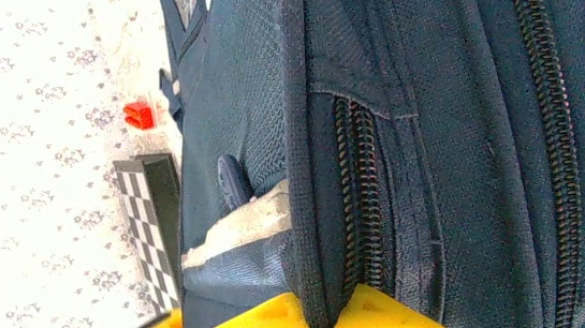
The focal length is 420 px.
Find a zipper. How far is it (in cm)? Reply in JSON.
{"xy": [355, 131], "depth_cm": 9.1}
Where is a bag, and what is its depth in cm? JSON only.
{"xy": [429, 60], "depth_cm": 10.5}
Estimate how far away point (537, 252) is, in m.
0.115
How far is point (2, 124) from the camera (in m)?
0.671
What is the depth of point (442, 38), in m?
0.107
